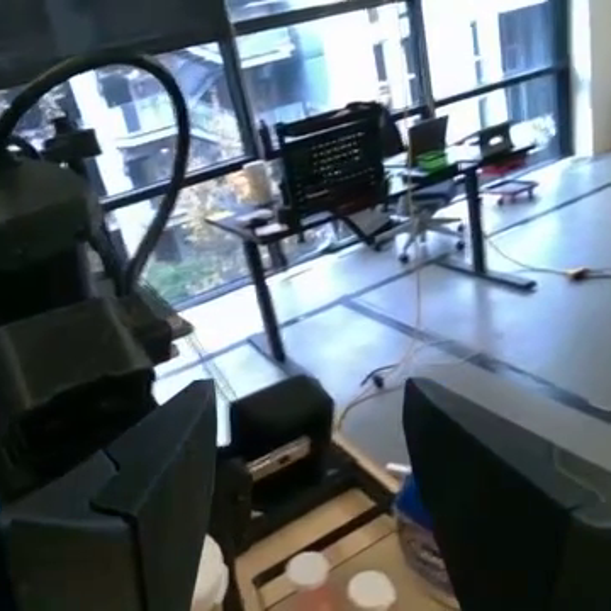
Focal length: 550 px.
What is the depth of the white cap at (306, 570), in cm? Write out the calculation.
Physical size ≈ 2.8 cm
Edges: (285, 570), (328, 570)
Size in pixels = 328 - 285 = 43 px
Depth = focal length * physical size / size in pixels = 550 * 2.8 / 43 = 35.8 cm
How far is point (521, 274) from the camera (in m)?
3.07
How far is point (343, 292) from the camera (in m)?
3.48
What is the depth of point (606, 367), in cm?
216.7
